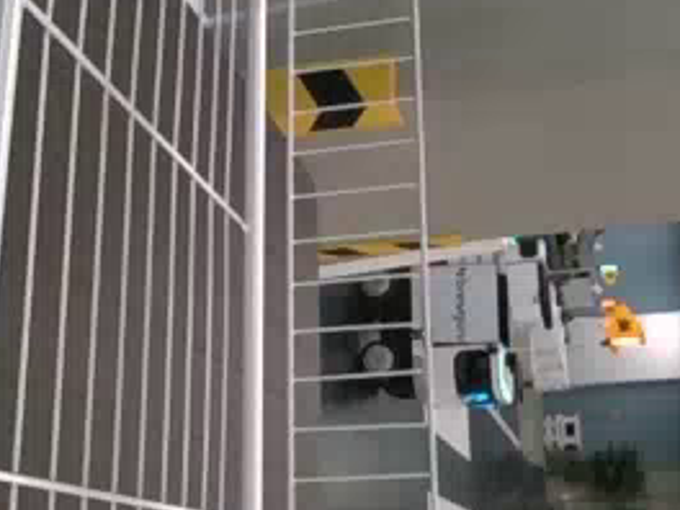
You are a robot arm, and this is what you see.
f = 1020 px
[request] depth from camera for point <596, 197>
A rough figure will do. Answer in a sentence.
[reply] The camera is 2.1 m from point <596, 197>.
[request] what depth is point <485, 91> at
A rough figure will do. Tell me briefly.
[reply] Approximately 1.7 m.
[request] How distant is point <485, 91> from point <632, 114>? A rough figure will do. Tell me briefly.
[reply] About 0.3 m.
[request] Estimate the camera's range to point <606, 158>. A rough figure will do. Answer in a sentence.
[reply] I'd estimate 2.0 m.
